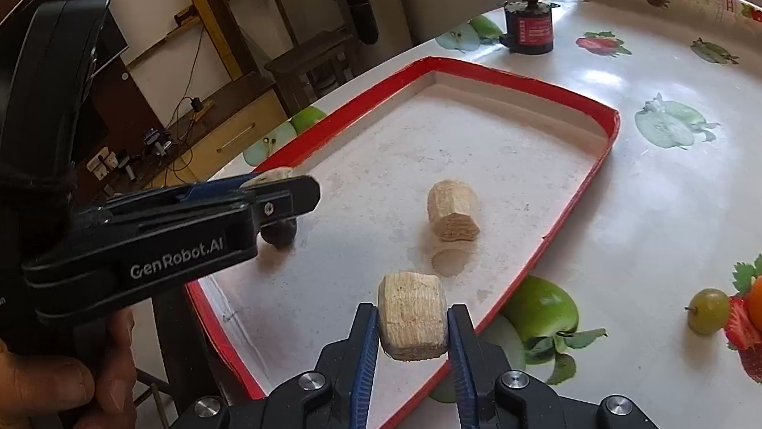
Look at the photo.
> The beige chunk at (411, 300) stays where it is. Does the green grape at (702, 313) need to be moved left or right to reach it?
left
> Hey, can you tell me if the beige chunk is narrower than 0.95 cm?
no
